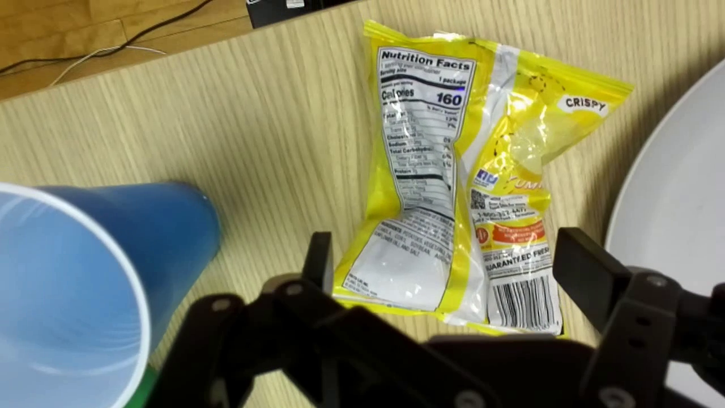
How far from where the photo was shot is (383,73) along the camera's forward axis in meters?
0.20

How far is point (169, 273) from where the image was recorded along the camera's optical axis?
0.530ft

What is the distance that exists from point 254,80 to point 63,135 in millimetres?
117

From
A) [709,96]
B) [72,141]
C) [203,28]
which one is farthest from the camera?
[203,28]

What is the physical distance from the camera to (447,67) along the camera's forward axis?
194 mm

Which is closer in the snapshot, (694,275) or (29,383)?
(29,383)

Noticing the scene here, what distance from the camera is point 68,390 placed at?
161 millimetres

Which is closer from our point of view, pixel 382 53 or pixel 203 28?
pixel 382 53

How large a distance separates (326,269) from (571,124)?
5.24 inches

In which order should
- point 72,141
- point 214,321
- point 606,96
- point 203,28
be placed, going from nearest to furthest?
point 214,321, point 606,96, point 72,141, point 203,28

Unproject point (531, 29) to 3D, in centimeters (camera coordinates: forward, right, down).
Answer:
(22.4, 9.0, -9.2)

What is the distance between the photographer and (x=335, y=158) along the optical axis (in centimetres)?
24.0

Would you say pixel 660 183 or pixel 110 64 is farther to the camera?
pixel 110 64

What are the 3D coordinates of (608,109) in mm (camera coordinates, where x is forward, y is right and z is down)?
(192, 113, -42)

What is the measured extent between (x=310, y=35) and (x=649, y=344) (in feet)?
0.68

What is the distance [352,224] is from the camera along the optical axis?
24.8cm

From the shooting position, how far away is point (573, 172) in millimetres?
239

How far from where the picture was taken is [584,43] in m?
0.23

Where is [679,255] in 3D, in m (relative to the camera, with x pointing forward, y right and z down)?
(0.244, 0.184, 0.033)

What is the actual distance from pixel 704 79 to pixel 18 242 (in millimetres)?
334

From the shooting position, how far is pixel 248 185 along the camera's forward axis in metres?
0.24

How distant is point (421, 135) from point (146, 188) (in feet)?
0.45

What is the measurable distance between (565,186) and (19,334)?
10.88 inches
